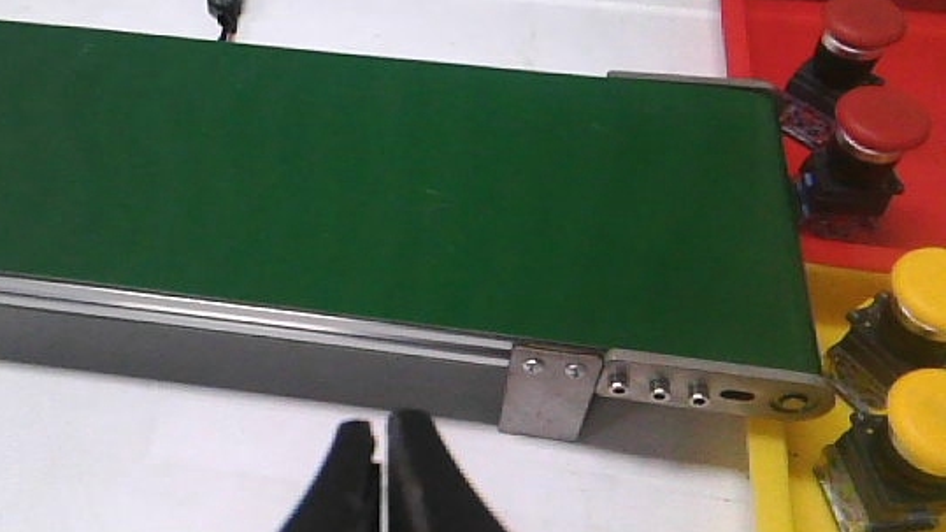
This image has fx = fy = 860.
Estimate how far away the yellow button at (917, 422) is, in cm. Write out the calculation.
Actual span: about 3.2 cm
Edges: (917, 371), (917, 467)
Span in pixels = 467 - 371 = 96 px
Depth = focal length * actual span / span in pixels = 860 * 3.2 / 96 = 28.7 cm
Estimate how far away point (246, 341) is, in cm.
34.7
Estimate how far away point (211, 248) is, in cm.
34.5
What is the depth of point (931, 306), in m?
0.314
